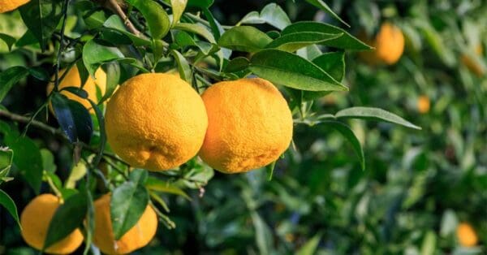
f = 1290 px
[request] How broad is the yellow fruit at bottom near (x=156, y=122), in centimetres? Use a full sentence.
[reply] The yellow fruit at bottom near (x=156, y=122) has a width of 7.3 centimetres.
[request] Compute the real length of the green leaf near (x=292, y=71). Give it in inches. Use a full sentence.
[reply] The length of the green leaf near (x=292, y=71) is about 3.0 inches.
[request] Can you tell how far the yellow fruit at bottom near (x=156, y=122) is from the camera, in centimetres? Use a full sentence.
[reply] Measured from the camera, the yellow fruit at bottom near (x=156, y=122) is 90.6 centimetres away.
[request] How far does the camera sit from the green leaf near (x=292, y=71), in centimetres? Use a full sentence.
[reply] The range from the camera to the green leaf near (x=292, y=71) is 96.8 centimetres.
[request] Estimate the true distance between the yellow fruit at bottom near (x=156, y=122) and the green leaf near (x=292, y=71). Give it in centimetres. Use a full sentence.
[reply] Between the yellow fruit at bottom near (x=156, y=122) and the green leaf near (x=292, y=71), the distance is 12.2 centimetres.
